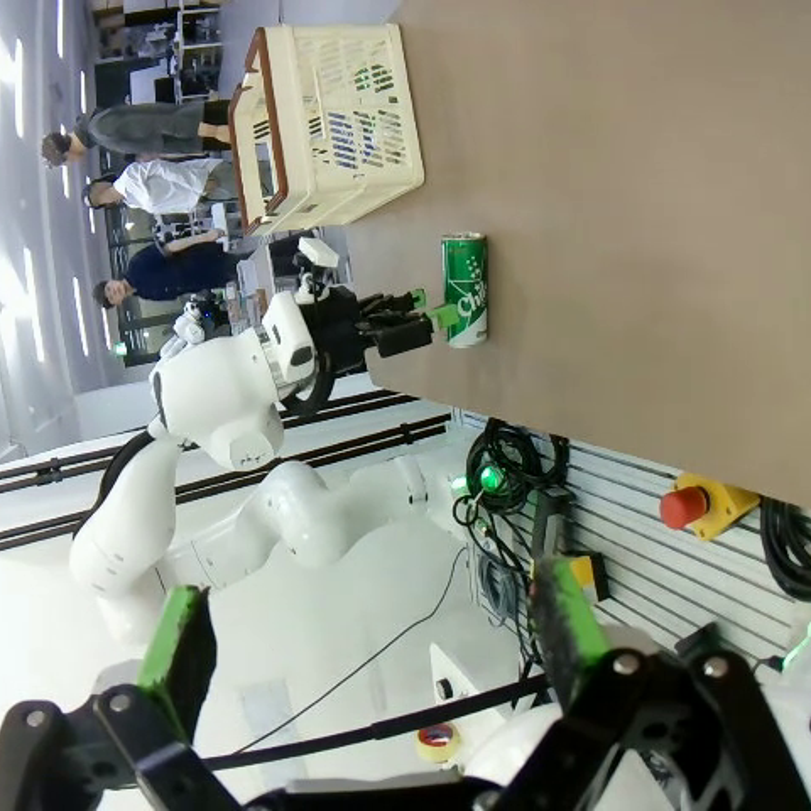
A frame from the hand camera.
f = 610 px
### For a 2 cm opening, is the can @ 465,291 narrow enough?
No.

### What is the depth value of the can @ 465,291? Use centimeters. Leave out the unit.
70.9

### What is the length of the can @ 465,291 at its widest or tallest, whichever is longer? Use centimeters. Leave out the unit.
13.7

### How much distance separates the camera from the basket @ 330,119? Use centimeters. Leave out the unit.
74.0

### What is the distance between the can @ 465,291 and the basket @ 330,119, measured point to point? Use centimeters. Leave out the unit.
29.9

